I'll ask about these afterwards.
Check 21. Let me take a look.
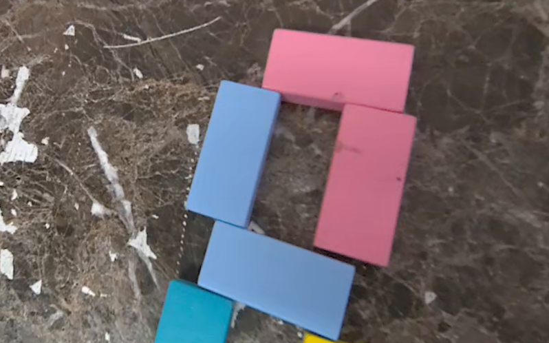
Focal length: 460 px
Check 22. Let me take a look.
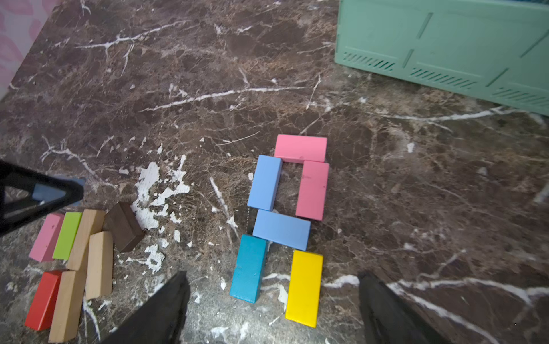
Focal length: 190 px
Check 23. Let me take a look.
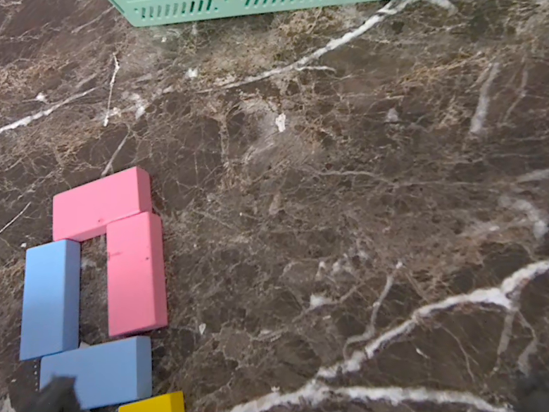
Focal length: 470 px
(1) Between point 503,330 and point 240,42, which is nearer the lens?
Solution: point 503,330
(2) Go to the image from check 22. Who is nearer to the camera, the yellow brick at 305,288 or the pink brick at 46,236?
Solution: yellow brick
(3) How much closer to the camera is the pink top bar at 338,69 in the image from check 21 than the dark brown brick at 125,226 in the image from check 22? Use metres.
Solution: 0.034
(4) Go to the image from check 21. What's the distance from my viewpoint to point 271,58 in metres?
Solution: 0.223
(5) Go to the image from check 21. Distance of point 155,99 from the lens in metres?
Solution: 0.238
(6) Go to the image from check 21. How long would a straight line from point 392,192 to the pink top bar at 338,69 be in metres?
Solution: 0.055
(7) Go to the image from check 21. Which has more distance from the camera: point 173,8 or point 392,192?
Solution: point 173,8
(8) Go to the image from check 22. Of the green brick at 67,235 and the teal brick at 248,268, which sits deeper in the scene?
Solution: green brick
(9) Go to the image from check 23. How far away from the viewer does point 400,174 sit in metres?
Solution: 0.261
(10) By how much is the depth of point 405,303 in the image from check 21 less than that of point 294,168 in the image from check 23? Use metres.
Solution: 0.061
